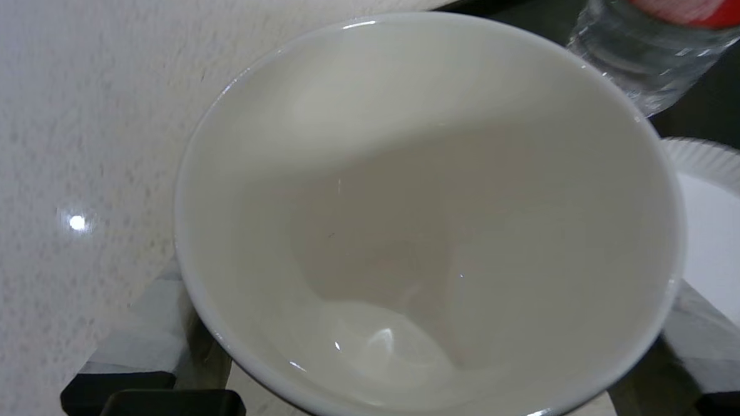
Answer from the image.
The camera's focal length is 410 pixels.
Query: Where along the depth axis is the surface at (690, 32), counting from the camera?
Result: 17.4 centimetres
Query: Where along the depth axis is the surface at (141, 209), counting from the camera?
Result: 21.9 centimetres
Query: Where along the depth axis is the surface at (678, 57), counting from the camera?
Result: 18.5 centimetres
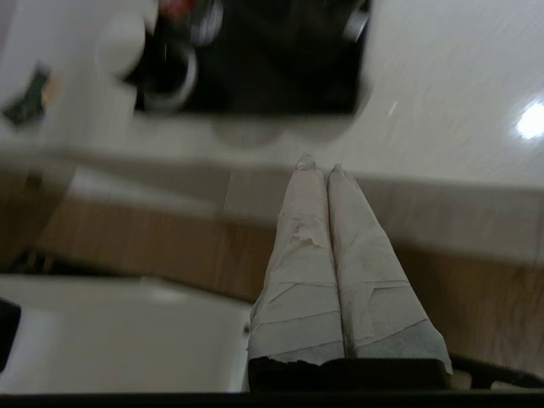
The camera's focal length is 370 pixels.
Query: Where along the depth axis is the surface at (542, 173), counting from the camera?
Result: 32.0 centimetres
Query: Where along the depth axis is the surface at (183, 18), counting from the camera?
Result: 51.7 centimetres
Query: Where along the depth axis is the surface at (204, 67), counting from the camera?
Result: 52.8 centimetres
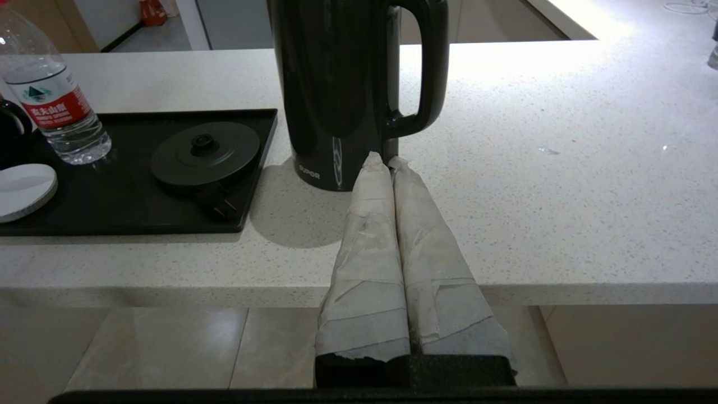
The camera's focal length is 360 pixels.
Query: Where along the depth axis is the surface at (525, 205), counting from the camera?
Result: 40.6 centimetres
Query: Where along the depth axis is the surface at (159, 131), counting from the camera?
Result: 53.1 centimetres
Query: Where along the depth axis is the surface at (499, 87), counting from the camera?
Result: 59.8 centimetres
